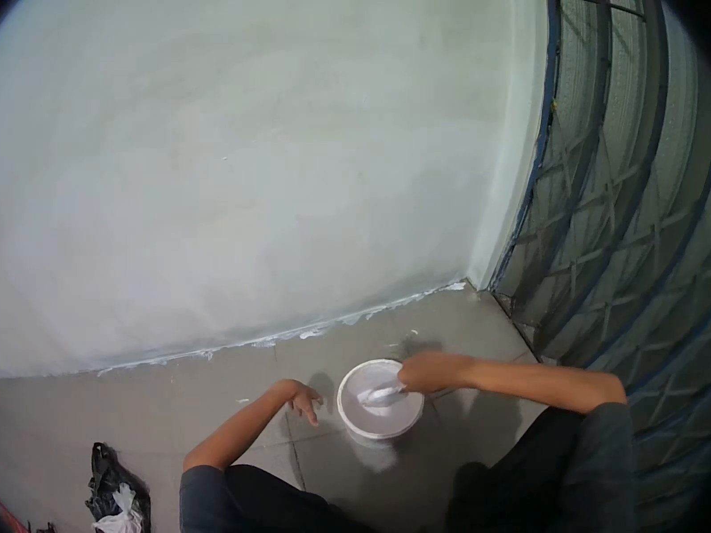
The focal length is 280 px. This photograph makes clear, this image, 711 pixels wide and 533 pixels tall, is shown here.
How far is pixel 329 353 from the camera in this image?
810 millimetres

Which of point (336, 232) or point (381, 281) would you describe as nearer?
point (336, 232)

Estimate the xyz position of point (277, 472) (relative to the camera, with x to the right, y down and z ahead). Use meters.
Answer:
(-0.191, 0.523, 0.530)

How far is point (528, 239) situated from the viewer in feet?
2.488

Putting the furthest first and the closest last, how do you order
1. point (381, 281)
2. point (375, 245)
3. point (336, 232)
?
point (381, 281), point (375, 245), point (336, 232)

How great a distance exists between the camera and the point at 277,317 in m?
0.819

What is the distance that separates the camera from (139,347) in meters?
0.667

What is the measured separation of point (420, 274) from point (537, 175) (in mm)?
502

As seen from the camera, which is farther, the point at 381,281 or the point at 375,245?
the point at 381,281

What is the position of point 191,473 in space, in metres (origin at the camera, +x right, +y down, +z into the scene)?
(-0.210, 0.270, 0.230)

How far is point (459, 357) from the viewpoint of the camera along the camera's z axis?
350 mm

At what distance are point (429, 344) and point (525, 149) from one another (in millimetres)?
654

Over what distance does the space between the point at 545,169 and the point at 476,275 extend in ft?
1.534

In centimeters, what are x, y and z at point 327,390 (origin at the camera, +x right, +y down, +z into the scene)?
(-7.7, 34.7, 70.7)

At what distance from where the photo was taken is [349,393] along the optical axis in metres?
0.686

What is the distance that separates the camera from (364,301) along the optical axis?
35.52 inches

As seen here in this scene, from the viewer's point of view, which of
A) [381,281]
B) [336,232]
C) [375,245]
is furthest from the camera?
[381,281]

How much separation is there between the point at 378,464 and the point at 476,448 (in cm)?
26.3

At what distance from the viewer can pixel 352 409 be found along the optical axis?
67.3 centimetres

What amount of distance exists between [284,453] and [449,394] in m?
0.476

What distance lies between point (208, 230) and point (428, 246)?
616 mm

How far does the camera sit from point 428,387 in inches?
14.72
